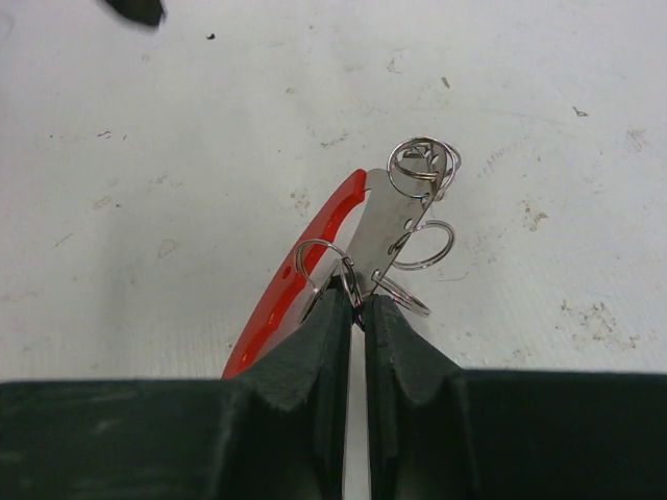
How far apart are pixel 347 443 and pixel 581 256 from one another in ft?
0.504

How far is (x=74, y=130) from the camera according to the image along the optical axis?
323 mm

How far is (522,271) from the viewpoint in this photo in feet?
0.758

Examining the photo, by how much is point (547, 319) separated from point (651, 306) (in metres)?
0.053

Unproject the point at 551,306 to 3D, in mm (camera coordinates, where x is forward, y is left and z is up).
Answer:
(219, -110, -29)

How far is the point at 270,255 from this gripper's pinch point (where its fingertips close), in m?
0.112

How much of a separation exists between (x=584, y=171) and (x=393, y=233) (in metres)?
0.175

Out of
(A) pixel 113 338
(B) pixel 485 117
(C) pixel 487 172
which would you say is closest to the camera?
(A) pixel 113 338

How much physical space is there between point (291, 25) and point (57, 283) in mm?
256

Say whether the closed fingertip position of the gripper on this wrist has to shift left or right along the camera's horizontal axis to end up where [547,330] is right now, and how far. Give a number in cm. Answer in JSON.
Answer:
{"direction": "right", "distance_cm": 9.6}

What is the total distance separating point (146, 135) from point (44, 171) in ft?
0.221

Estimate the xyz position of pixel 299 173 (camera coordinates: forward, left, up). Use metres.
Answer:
(0.282, 0.020, 0.047)

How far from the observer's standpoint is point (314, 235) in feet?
0.777

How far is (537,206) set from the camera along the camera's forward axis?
9.89 inches

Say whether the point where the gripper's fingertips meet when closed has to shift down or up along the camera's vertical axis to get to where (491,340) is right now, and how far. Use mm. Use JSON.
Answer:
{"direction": "down", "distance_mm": 26}

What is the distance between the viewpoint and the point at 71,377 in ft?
0.745

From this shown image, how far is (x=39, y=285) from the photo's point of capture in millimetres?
257

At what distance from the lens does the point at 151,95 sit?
336 mm

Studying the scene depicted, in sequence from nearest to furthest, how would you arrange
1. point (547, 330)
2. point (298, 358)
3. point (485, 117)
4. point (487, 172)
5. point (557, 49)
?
1. point (298, 358)
2. point (547, 330)
3. point (487, 172)
4. point (485, 117)
5. point (557, 49)

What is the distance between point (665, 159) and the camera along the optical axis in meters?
0.260

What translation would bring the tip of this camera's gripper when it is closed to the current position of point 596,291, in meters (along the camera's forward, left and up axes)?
(0.071, -0.126, -0.003)

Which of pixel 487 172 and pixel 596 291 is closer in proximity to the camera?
pixel 596 291

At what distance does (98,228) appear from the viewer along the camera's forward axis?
27.4 cm

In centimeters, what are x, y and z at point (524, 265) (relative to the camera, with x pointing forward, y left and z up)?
(23.3, -10.2, -0.8)

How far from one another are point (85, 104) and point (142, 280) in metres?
0.166

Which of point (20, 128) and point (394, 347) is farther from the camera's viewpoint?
point (20, 128)

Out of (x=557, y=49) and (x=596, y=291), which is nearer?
(x=596, y=291)
